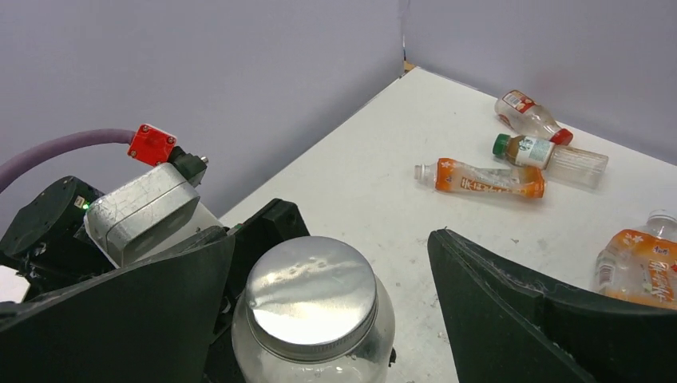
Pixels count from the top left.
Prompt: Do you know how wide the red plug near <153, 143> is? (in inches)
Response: 0.8in

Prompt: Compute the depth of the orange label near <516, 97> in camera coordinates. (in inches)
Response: 26.1in

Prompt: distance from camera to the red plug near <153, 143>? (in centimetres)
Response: 17.6cm

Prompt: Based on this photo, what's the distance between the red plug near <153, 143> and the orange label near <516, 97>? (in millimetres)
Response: 675mm

